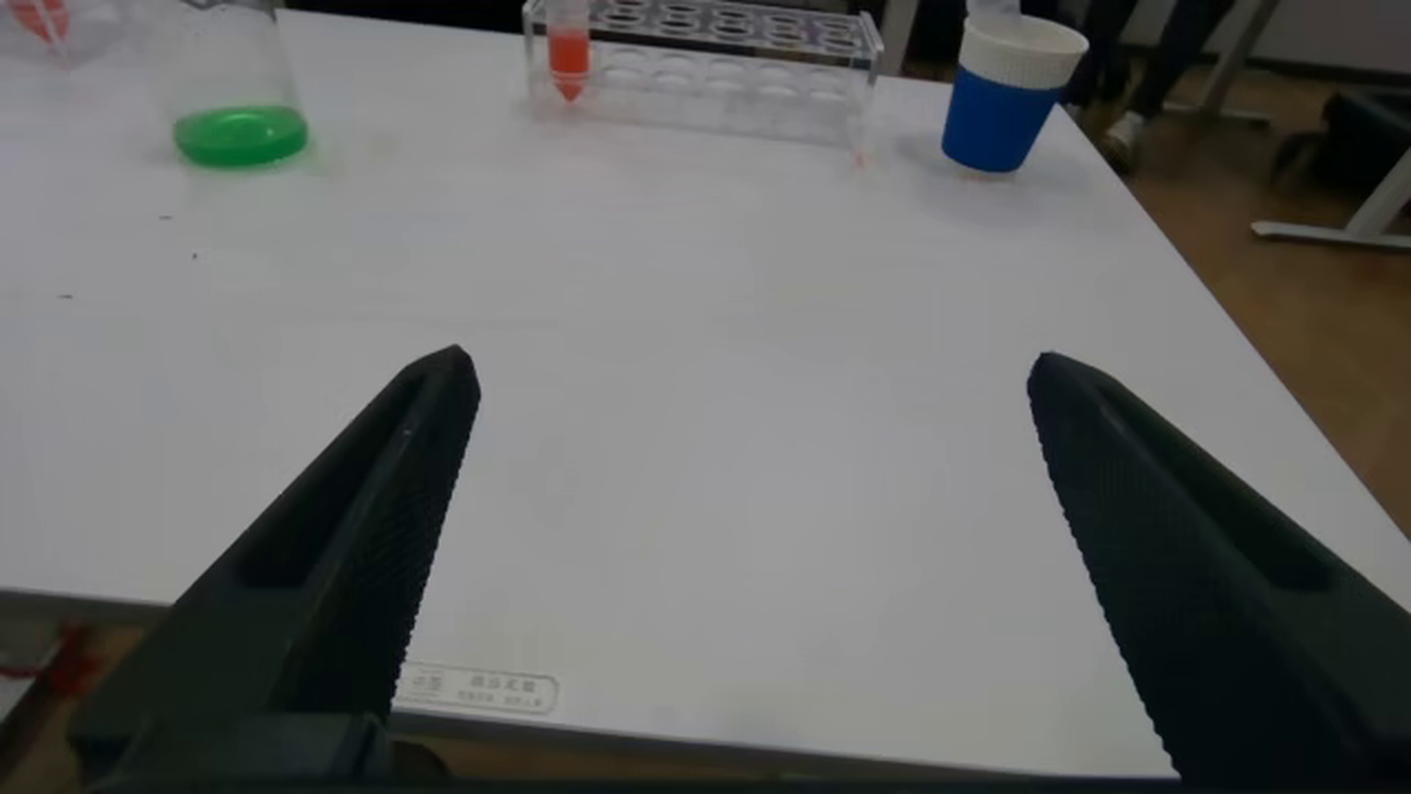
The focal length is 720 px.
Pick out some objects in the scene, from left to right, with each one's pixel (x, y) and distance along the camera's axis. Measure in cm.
- glass beaker with green liquid: [223, 78], 39.3 cm
- blue paper cup: [1015, 69], 44.3 cm

